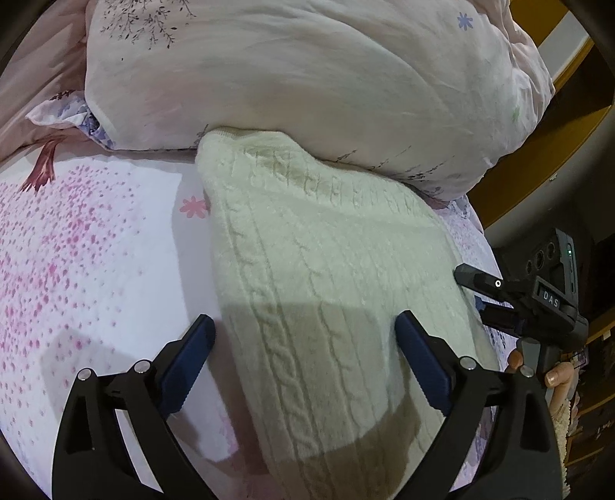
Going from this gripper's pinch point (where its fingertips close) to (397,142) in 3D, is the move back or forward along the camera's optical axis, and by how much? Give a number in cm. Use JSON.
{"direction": "forward", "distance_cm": 4.2}

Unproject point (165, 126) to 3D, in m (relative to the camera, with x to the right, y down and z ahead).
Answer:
(-0.094, -0.082, 0.121)

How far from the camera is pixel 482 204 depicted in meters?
1.26

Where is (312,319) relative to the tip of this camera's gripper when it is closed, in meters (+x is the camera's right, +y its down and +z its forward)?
(0.003, -0.005, -0.032)

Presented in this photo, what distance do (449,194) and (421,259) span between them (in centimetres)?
22.4

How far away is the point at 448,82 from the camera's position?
11.9cm

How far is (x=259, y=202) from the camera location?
12.3 centimetres

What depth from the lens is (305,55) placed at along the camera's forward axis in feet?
0.33

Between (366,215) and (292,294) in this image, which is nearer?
(292,294)

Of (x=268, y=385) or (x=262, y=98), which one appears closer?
(x=268, y=385)

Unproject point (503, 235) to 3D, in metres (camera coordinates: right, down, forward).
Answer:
(1.619, -0.116, 1.447)

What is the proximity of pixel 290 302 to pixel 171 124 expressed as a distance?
136mm

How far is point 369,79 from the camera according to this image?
0.12 metres

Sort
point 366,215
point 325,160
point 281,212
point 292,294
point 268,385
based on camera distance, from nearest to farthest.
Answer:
point 268,385, point 292,294, point 281,212, point 366,215, point 325,160

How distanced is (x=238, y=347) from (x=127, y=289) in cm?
6.6

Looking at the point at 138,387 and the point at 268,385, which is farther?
the point at 268,385

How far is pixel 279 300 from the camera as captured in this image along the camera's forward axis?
0.316 feet

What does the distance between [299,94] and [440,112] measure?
11.4 centimetres

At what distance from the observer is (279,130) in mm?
147

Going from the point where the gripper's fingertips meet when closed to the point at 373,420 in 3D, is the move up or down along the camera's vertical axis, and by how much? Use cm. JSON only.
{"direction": "down", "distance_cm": 4.3}

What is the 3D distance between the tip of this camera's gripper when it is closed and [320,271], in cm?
3.0

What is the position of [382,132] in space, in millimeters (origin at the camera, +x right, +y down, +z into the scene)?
(58, -90, 159)

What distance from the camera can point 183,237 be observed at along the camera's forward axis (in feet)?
0.41

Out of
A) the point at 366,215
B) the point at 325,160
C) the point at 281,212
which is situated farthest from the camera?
the point at 325,160

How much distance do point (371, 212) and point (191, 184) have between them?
131mm

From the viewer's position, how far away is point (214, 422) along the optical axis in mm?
81

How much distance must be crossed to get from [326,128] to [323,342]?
136mm
